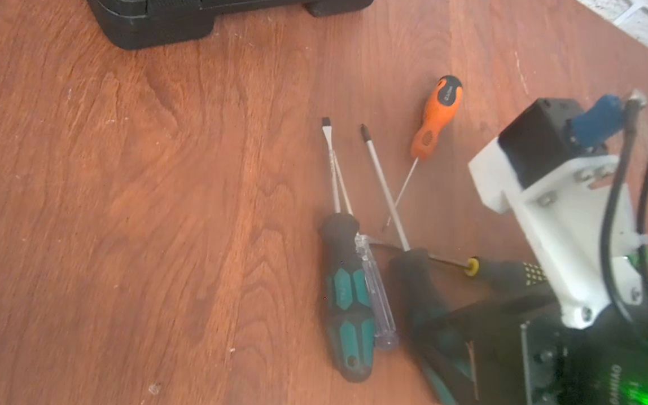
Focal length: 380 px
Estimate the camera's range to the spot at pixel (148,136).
Approx. 243 millimetres.

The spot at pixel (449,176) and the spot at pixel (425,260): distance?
Approx. 98 millimetres.

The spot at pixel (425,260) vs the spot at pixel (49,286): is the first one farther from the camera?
Yes.

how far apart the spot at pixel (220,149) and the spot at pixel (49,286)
Approx. 125 millimetres.

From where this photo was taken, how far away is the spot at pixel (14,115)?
Approx. 216 millimetres.

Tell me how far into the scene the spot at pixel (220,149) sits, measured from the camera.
Approx. 261 millimetres.

